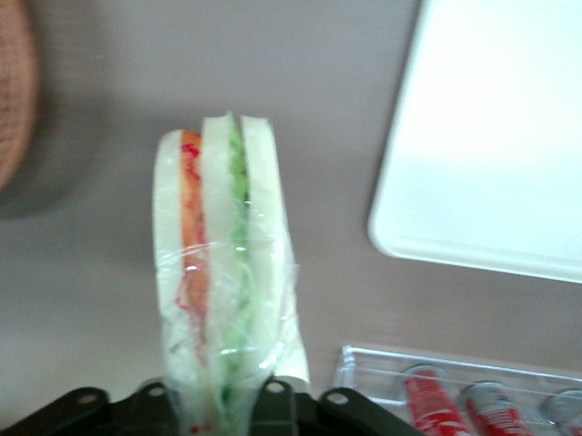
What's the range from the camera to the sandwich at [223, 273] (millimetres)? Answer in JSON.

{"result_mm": 119}

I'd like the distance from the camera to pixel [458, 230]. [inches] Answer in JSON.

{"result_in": 14.4}

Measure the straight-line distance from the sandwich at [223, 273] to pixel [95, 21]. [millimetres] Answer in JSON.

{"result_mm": 289}

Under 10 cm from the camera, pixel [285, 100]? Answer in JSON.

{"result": false}

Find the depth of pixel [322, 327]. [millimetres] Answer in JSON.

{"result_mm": 413}

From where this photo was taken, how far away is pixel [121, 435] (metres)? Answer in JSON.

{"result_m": 0.084}

